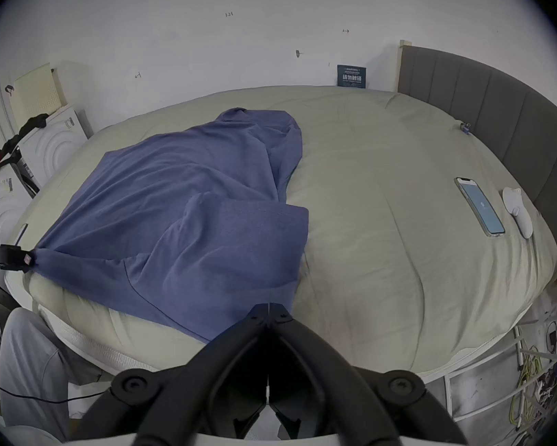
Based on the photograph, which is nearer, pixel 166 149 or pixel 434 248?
pixel 434 248

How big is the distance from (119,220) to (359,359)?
372 mm

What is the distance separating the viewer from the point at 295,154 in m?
0.334

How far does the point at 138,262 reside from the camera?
203mm

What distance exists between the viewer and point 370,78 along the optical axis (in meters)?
0.859

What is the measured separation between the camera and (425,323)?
14.6cm

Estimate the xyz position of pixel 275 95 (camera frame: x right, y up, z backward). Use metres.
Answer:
(-0.006, 0.502, -0.664)

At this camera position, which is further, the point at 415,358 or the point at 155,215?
the point at 155,215

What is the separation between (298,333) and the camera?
0.076 metres

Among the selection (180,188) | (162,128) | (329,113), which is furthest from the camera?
(162,128)

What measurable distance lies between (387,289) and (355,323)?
51mm

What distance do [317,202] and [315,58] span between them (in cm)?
104.1

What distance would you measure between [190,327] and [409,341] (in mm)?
213

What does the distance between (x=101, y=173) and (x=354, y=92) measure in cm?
97.3

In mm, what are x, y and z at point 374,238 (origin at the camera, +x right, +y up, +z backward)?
(116, -19, -216)

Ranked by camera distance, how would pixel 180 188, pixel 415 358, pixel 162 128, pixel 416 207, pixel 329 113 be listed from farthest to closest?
pixel 162 128 → pixel 329 113 → pixel 180 188 → pixel 416 207 → pixel 415 358

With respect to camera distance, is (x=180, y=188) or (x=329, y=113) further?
(x=329, y=113)

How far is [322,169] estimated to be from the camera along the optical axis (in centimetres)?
30.7

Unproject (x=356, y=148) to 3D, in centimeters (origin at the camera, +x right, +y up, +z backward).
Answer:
(15.5, 14.6, -34.7)

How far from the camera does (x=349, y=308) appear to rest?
16.8cm

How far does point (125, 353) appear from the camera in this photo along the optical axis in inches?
5.60

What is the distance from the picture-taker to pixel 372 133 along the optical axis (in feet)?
1.276

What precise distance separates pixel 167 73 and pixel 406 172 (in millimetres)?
1291
